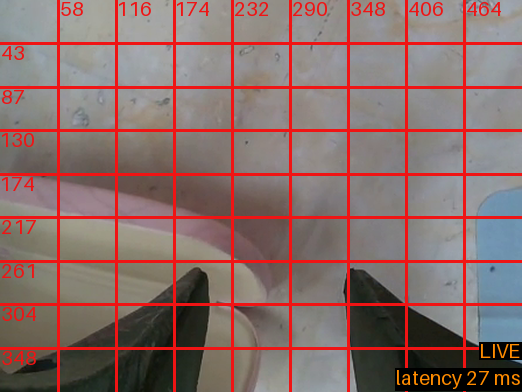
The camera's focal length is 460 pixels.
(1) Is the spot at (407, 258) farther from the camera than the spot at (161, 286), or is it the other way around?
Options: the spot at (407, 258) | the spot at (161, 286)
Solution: the spot at (161, 286)
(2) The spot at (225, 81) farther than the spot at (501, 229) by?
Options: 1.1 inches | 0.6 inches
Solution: 1.1 inches
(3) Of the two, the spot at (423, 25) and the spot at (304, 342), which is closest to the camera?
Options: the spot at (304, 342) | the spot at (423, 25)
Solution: the spot at (423, 25)
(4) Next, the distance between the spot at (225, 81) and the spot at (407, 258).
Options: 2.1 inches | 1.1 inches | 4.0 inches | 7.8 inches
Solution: 4.0 inches
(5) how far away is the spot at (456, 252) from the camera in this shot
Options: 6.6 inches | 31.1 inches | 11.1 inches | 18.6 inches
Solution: 6.6 inches
